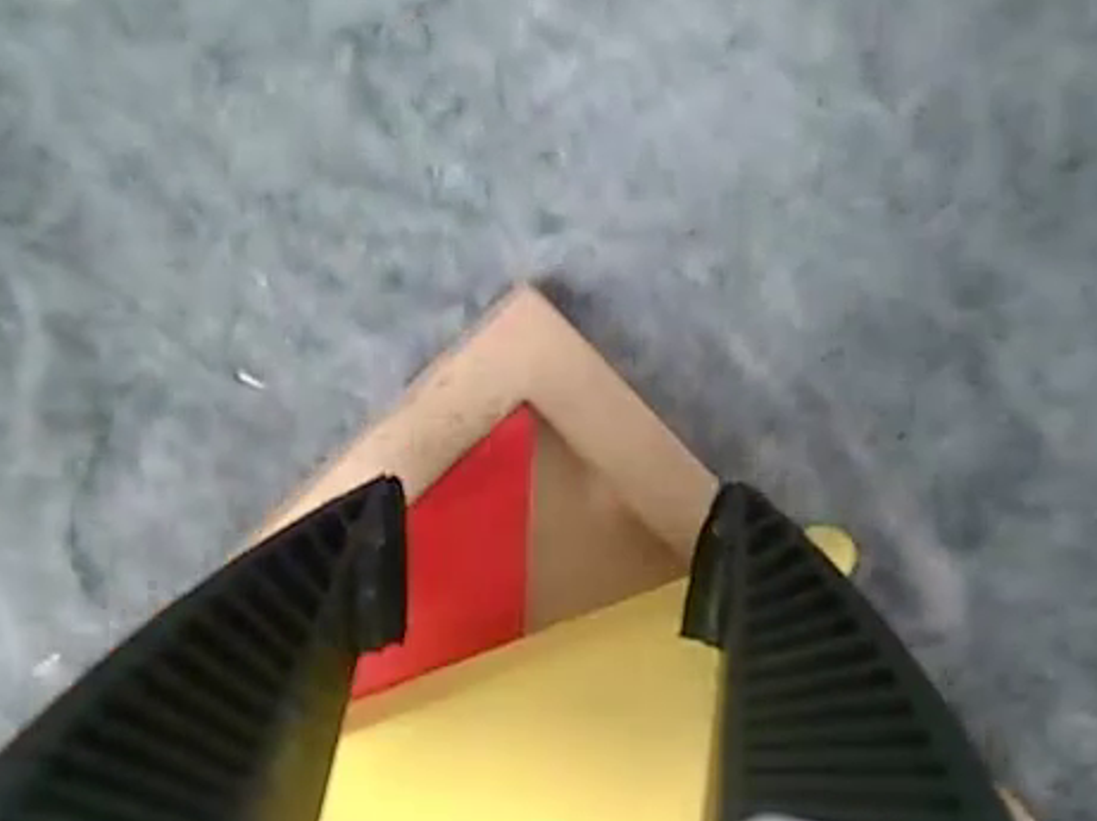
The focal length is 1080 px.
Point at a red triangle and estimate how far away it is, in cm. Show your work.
Pixel: (469, 515)
Edges: (434, 667), (520, 407)
Apparent size = √((520 - 434)² + (667 - 407)²) = 274 px
True size ≈ 3.6 cm
Distance from the camera = focal length · true size / apparent size = 1080 · 3.6 / 274 = 14.2 cm
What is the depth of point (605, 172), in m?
0.137
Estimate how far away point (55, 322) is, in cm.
14.2
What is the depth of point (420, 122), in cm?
13.6
